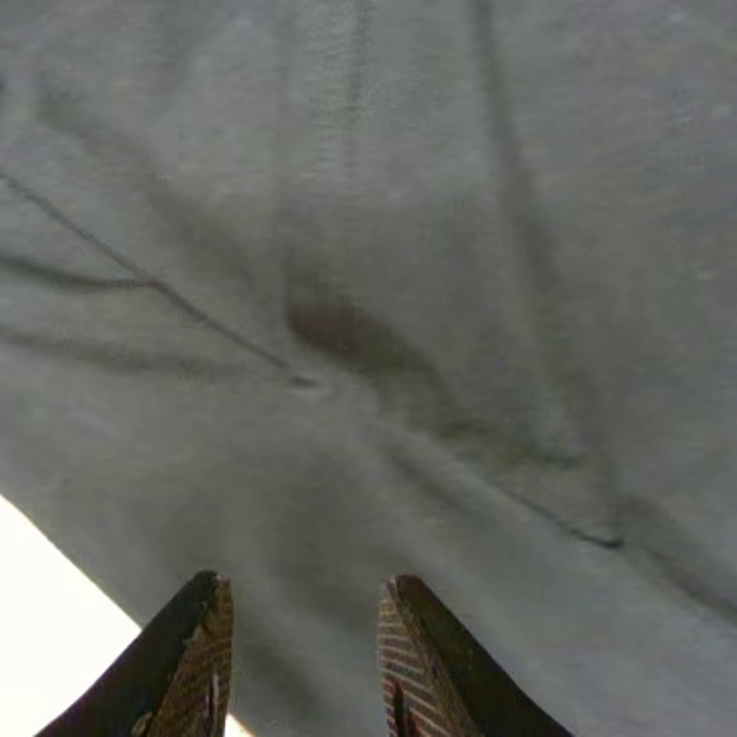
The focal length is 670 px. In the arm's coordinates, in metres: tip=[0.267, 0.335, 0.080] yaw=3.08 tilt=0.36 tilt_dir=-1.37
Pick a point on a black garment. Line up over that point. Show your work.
Black garment: at (365, 289)
Where the gripper would land: (335, 466)
Gap right in the picture ≈ 0.007 m
Gap up in the picture ≈ 0.049 m
Picture right, in the arm's axes = (cos(yaw), sin(yaw)) = (cos(3.08), sin(3.08)) = (-0.998, 0.062)
Picture up, in the arm's axes = (-sin(yaw), cos(yaw)) = (-0.062, -0.998)
Move = gap right · picture right + gap up · picture up = 0.007 · (-0.998, 0.062) + 0.049 · (-0.062, -0.998) = (-0.010, -0.048) m
Target = tip + move = (0.267, 0.335) + (-0.010, -0.048) = (0.257, 0.287) m
Length of the move = √((-0.010)² + (-0.048)²) = 0.049 m
Lined up to begin with (within 0.02 m)? 0.049 ≥ 0.02, so no
